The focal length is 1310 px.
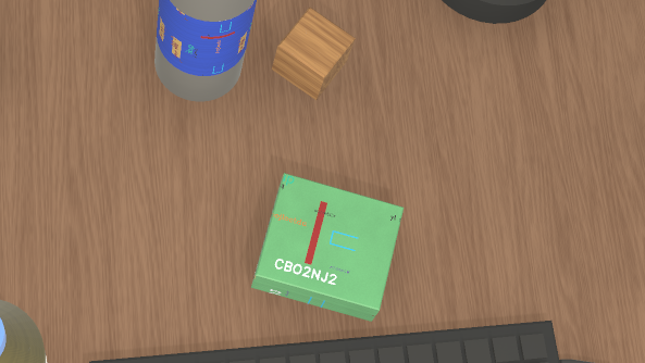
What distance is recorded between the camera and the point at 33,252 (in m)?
0.834

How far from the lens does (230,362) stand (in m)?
0.811

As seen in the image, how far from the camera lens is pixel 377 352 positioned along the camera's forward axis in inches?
32.66

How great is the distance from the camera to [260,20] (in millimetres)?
920

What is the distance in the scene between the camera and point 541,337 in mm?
848

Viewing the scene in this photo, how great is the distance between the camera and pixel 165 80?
2.893ft

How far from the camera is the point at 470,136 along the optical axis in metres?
0.913

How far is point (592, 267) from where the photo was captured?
0.891 m

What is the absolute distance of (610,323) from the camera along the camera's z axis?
878 millimetres
